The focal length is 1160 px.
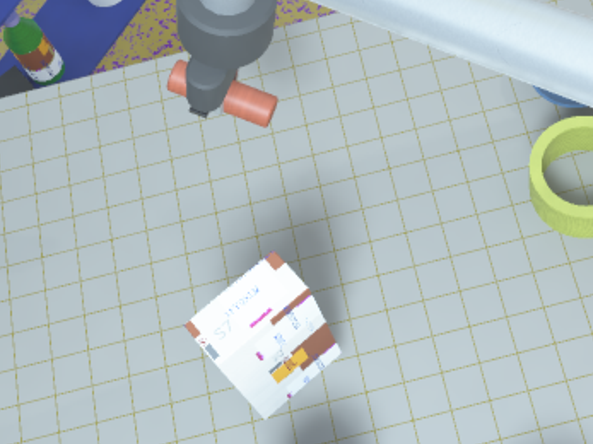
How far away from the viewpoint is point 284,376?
0.960 meters

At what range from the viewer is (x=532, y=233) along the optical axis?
1024mm

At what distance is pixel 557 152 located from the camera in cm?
103.7

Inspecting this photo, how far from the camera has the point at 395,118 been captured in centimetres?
109.1

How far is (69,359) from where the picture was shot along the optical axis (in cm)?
105.8

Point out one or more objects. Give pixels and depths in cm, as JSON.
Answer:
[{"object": "box", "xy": [265, 333], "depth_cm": 86.7}]
